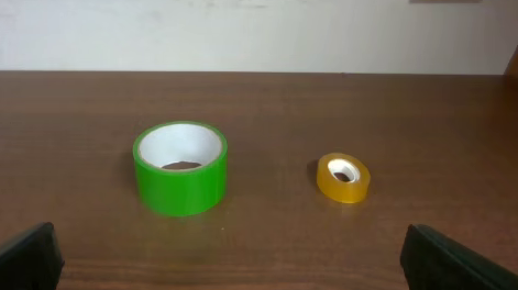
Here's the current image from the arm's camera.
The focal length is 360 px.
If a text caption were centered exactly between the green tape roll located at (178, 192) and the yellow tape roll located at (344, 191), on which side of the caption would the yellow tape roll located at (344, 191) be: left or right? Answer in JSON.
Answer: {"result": "right"}
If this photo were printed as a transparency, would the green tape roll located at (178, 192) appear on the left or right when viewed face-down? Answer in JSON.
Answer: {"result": "right"}
